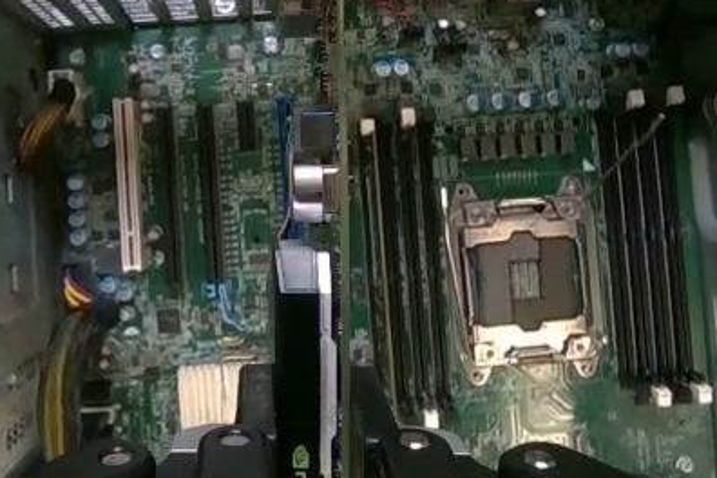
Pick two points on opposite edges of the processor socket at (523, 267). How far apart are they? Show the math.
Actual size ≈ 8.1 cm
Endpoints: (518, 200), (531, 363)
Size in the image = √((531 - 518)² + (363 - 200)²) = 164 px
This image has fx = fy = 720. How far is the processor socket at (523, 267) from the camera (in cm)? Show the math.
Distance = focal length · actual size / size in the image = 720 · 8.1 / 164 = 35.6 cm
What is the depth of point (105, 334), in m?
0.359
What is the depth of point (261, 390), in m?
0.144
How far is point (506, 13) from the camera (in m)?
0.364
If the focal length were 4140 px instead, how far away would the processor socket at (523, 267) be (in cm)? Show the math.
Distance = focal length · actual size / size in the image = 4140 · 8.1 / 164 = 204.5 cm
